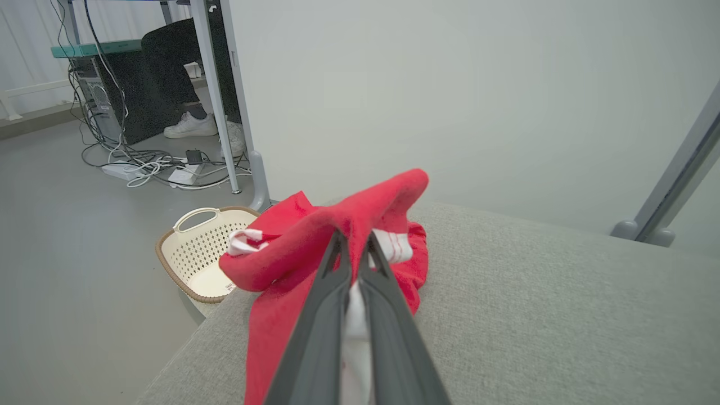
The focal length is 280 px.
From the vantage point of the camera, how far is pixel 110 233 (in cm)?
93.0

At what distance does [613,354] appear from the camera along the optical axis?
18.9 cm

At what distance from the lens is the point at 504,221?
345 mm

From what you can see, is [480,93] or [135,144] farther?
[135,144]

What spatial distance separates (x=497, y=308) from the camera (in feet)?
0.741

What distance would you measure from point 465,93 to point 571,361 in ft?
1.744

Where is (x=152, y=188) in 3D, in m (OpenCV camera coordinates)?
(-0.901, -0.112, 1.183)

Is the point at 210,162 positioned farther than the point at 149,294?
Yes

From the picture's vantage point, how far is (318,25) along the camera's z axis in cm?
59.9

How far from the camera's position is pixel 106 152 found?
149.1 centimetres

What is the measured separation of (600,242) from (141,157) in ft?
5.952

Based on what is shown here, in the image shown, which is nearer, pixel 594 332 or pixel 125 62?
pixel 594 332

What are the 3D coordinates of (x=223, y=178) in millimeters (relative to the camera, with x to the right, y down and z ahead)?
(-637, -170, 1282)

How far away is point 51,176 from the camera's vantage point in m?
1.273

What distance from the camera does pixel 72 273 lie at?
77.7 cm

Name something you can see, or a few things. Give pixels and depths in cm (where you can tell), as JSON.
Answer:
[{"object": "red garment", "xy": [314, 241]}, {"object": "basket", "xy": [196, 252], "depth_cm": 73.0}]

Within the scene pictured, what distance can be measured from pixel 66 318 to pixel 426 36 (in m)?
1.071

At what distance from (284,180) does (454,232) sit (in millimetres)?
672
